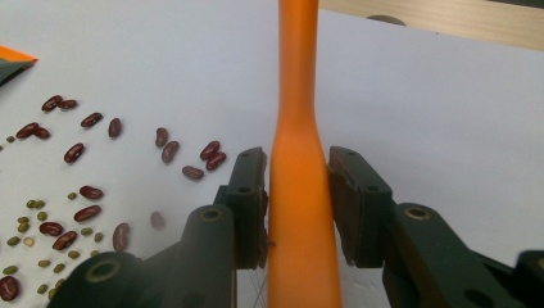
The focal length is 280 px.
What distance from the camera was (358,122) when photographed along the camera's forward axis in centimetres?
19.3

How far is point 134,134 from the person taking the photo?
0.20m

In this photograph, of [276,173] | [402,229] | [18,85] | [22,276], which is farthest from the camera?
[18,85]

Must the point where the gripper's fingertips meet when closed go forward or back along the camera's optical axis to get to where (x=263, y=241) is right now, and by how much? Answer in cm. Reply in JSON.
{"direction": "back", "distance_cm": 3.2}

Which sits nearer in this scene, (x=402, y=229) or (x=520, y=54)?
(x=402, y=229)

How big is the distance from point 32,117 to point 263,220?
238mm

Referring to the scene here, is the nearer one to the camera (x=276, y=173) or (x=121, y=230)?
(x=276, y=173)

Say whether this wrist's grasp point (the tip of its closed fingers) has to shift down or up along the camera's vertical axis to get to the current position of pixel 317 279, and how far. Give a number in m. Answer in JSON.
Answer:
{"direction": "down", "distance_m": 0.026}

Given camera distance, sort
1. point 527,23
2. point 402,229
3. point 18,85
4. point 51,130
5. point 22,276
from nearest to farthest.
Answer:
point 402,229, point 22,276, point 51,130, point 18,85, point 527,23

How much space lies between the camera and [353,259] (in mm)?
79

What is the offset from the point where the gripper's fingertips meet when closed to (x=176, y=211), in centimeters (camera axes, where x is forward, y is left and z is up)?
(5.5, 6.6, -2.6)

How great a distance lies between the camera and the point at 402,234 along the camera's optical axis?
0.06 m

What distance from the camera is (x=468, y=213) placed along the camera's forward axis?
15.4 centimetres

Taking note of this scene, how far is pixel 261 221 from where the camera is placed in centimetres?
7.8

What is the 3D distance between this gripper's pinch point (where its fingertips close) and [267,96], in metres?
0.11

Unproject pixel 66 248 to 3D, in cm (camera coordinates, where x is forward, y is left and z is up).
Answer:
(16.0, 11.9, -5.5)

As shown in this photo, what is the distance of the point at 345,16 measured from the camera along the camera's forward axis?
10.29 inches

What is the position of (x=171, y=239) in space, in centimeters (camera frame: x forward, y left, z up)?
(15.9, 5.7, -4.9)

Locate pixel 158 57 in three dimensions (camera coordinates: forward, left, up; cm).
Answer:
(24.7, 10.0, 8.7)

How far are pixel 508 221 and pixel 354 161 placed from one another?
0.400 feet

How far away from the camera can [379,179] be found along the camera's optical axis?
0.260ft

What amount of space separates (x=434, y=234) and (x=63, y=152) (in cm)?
23.2

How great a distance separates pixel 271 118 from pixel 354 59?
0.09 meters

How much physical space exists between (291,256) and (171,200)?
0.12 m

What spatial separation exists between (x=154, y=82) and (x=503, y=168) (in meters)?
0.25

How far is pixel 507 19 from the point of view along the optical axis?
10.58 inches

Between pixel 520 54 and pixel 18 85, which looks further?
pixel 18 85
